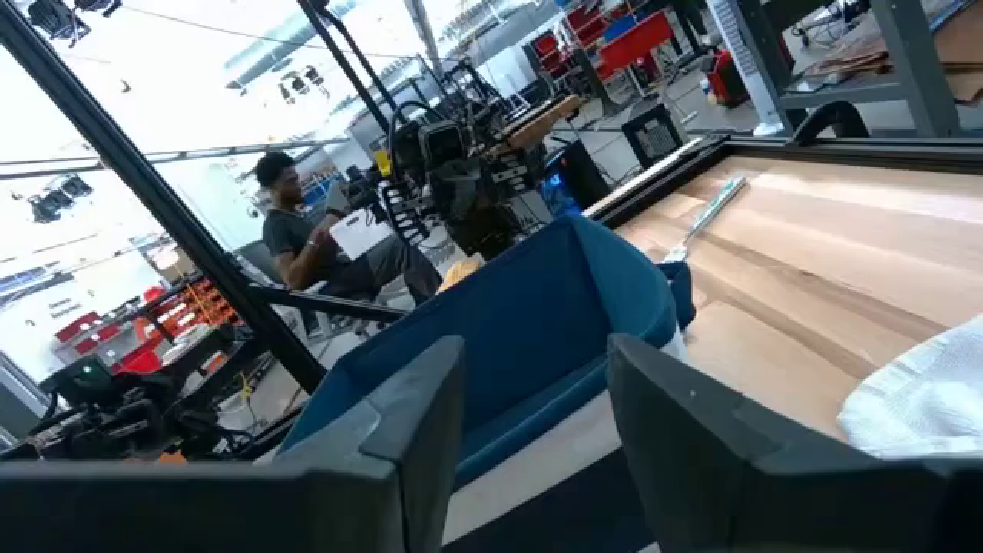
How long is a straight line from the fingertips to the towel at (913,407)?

25.5 cm

